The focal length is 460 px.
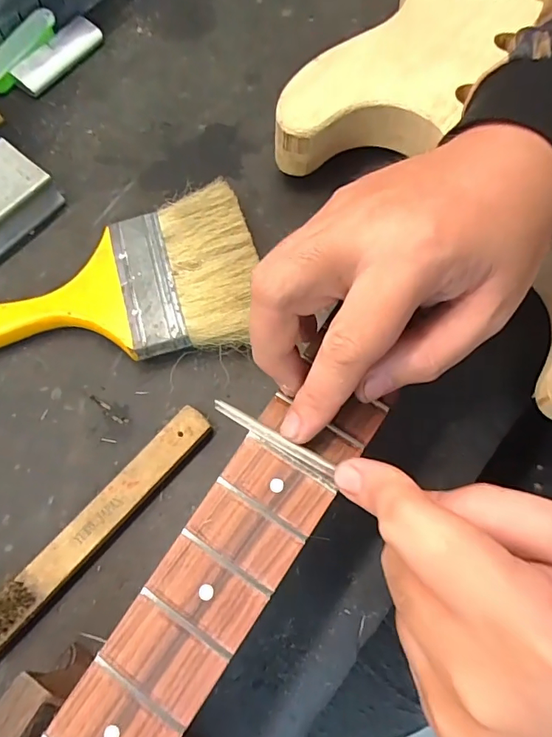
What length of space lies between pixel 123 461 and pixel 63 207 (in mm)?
196

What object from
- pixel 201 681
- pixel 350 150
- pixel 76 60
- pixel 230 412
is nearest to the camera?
pixel 201 681

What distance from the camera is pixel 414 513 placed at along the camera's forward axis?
0.152m

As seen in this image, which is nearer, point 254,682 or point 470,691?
point 470,691

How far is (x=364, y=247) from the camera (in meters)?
0.185

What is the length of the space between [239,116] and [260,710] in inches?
15.71

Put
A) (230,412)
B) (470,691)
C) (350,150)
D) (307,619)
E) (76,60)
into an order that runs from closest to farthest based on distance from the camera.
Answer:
(470,691) < (230,412) < (307,619) < (350,150) < (76,60)

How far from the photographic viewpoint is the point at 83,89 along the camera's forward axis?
1.228 ft

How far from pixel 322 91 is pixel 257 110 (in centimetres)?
8.2

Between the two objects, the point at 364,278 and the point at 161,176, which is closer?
the point at 364,278

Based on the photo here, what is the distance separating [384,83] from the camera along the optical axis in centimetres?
30.9

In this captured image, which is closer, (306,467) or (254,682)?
(306,467)

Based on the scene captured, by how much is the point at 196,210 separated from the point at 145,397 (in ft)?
0.421

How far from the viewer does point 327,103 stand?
0.304 metres

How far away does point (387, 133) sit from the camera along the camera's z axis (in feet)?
1.058

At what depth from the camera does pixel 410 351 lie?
0.200 metres

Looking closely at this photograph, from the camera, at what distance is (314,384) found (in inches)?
7.73

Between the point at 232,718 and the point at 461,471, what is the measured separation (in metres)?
0.184

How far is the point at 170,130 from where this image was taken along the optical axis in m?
0.362

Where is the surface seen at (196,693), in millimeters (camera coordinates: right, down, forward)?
(-32, 130, 176)

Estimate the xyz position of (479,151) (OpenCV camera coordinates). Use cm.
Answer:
(8.8, -9.4, 20.8)

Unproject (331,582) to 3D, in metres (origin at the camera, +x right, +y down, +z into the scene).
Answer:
(0.031, 0.121, 0.254)

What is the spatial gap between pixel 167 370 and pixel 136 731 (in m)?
0.186
